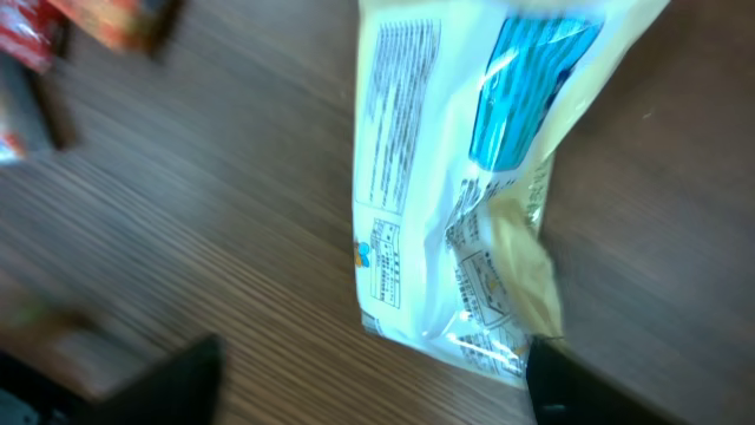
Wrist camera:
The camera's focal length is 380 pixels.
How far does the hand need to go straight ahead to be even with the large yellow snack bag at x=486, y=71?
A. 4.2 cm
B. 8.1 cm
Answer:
B. 8.1 cm
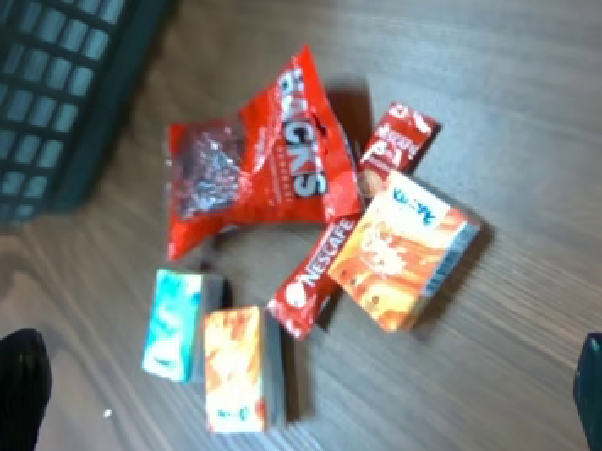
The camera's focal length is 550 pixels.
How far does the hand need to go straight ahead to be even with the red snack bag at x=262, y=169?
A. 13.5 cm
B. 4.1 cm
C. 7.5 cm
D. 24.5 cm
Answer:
D. 24.5 cm
